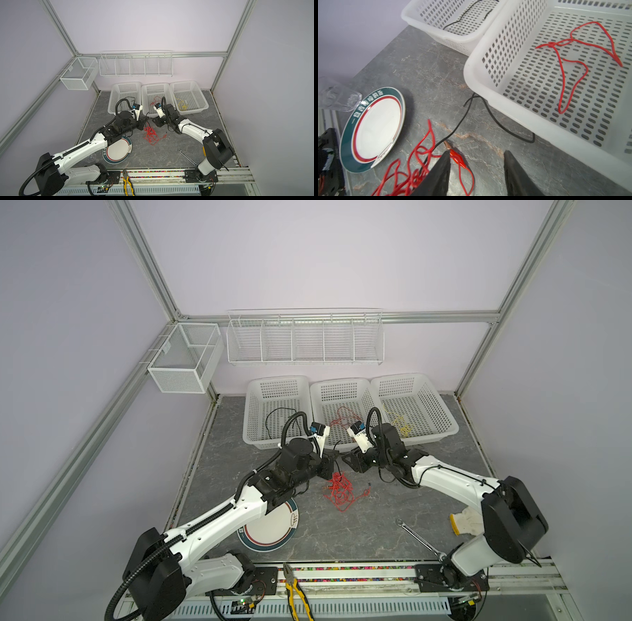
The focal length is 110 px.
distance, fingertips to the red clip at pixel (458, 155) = 14.3 centimetres
